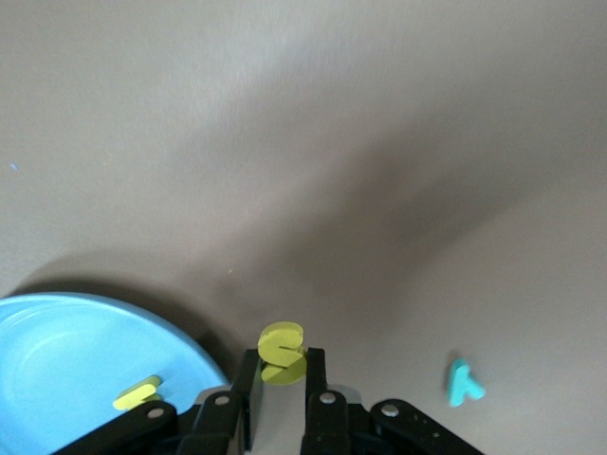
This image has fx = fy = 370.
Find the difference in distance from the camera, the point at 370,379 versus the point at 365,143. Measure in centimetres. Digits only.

5.3

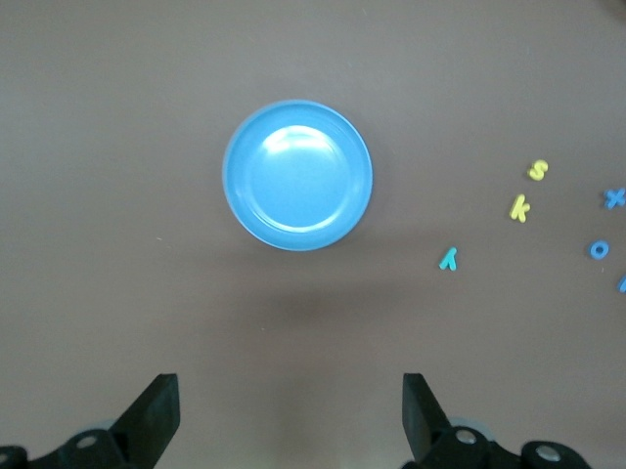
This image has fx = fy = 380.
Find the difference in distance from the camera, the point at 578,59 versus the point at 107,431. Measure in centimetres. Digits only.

37.9

